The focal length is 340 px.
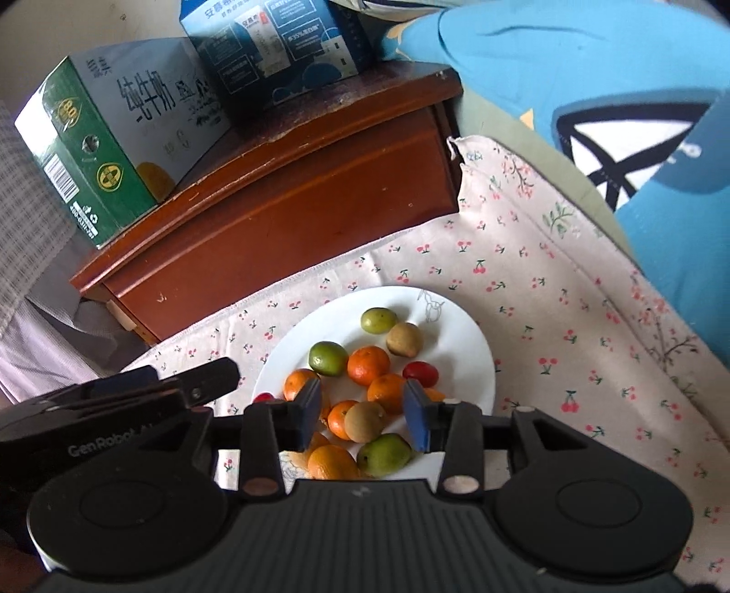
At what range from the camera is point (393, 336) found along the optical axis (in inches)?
10.35

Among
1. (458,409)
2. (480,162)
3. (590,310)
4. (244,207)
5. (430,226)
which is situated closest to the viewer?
(458,409)

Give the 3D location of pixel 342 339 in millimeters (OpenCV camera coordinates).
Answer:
(-16, 30, 310)

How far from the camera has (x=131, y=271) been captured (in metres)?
0.334

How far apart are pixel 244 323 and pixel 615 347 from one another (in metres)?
0.373

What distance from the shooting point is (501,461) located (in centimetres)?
19.0

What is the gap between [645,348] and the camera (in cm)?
15.2

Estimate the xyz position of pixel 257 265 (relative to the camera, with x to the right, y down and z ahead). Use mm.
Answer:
(-119, -46, 376)

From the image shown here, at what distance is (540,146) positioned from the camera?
7.51 inches

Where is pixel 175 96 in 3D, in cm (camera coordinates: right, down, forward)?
(-24.5, -27.8, 33.5)

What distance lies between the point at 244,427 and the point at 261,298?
0.334 metres

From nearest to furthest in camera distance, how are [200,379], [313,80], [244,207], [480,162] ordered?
1. [200,379]
2. [480,162]
3. [244,207]
4. [313,80]

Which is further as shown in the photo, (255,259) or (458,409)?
(255,259)

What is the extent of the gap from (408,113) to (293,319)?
9.58 inches

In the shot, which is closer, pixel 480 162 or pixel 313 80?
pixel 480 162

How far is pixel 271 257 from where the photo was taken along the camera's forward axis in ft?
1.222

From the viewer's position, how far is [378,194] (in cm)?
34.7

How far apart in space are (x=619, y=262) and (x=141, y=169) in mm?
395

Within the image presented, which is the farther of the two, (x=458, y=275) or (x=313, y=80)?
(x=313, y=80)

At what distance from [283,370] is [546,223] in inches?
10.14

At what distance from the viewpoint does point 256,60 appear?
402 millimetres

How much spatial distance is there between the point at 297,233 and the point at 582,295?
0.285 m

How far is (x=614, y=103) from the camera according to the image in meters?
0.106
